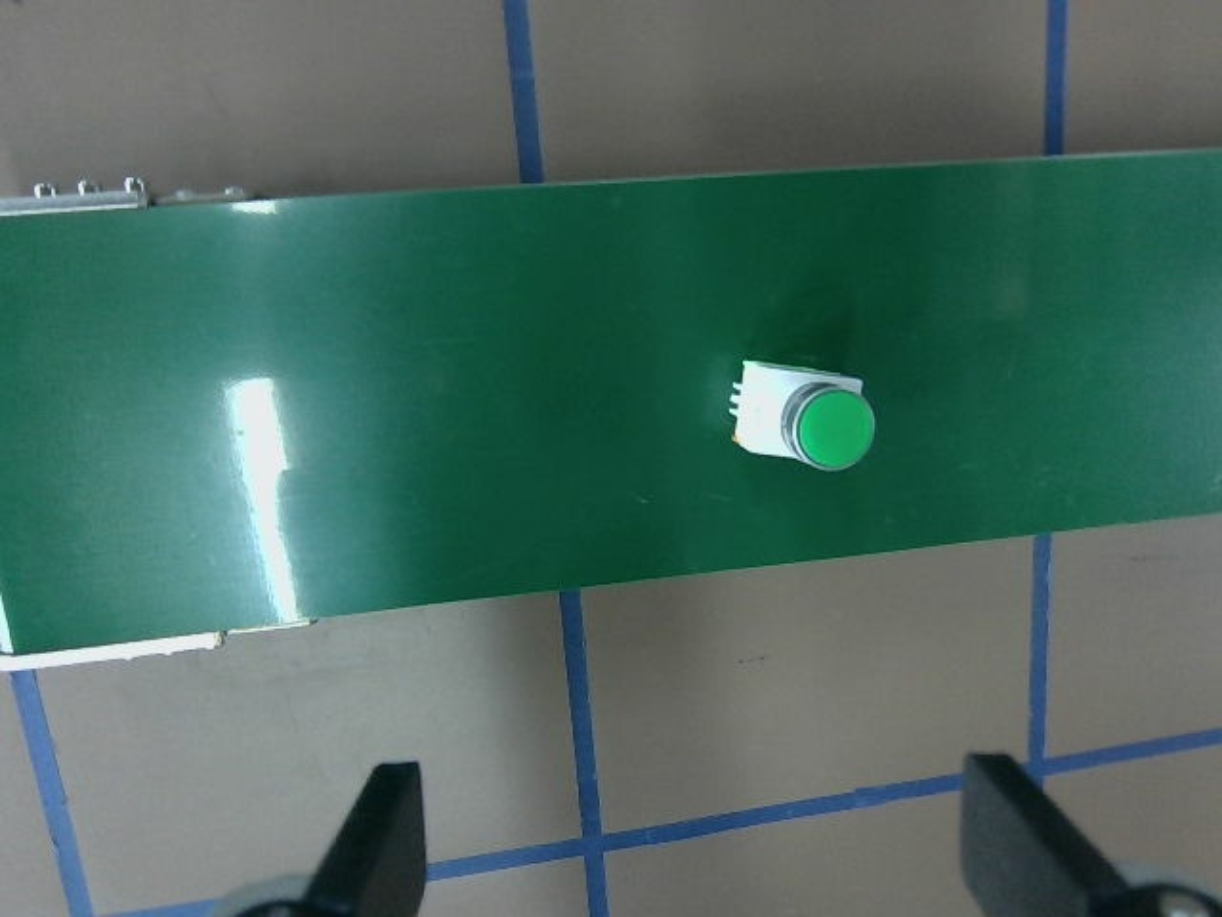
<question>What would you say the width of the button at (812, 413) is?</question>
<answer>Probably around 2.7 centimetres.</answer>
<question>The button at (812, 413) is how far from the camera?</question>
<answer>29.9 centimetres, roughly.</answer>
